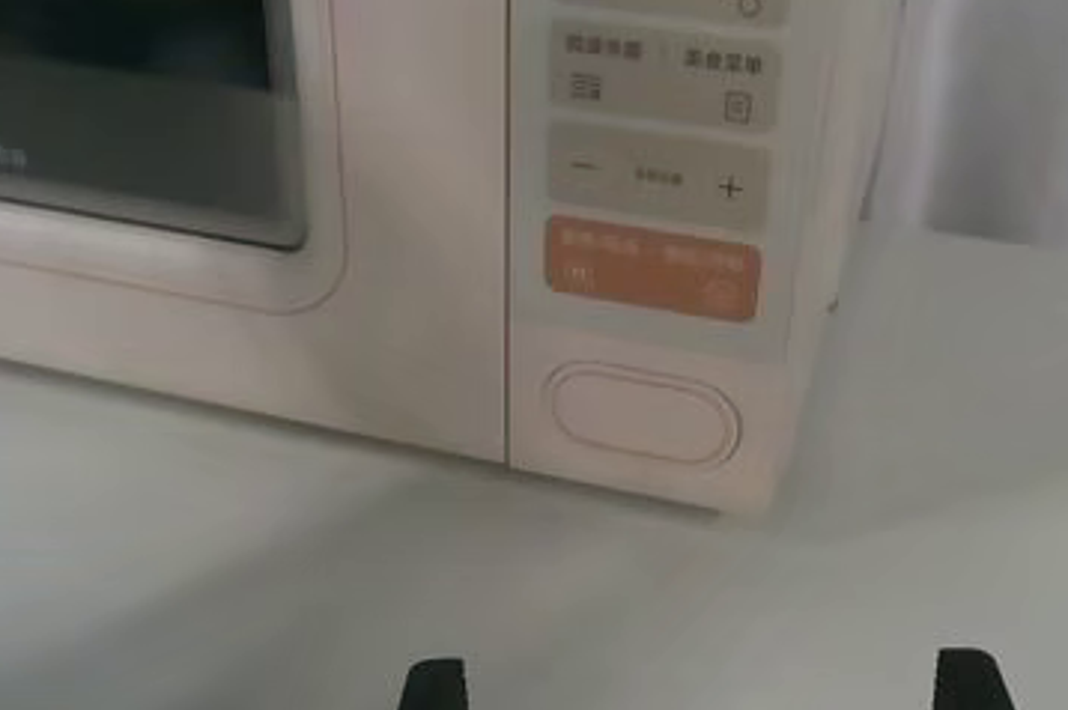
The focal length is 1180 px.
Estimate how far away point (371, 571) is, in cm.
33.1
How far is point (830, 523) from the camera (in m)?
0.364
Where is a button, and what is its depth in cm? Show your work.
Pixel: (619, 410)
Edge pixels: (548, 396), (738, 432)
Apparent size = √((738 − 548)² + (432 − 396)²) = 193 px
Physical size ≈ 5.6 cm
Depth = focal length × physical size ÷ apparent size = 1180 × 5.6 ÷ 193 = 34.2 cm
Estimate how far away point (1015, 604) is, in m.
0.336
